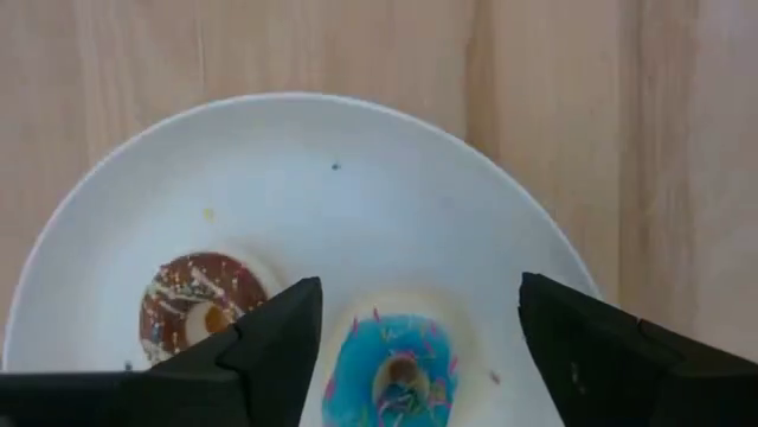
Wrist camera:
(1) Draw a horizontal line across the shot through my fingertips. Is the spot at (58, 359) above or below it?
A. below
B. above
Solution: A.
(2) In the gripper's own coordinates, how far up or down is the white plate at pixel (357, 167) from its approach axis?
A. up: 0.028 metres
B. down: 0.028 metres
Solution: A.
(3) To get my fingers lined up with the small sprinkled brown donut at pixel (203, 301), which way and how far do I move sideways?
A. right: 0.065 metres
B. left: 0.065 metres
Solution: B.
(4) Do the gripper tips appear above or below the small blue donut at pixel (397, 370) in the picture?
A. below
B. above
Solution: B.
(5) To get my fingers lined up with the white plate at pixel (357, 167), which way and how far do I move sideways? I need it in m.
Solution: left: 0.018 metres
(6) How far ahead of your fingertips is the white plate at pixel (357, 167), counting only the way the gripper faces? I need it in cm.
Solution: 2.6 centimetres
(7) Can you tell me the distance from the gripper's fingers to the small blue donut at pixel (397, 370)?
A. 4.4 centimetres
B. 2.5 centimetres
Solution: B.
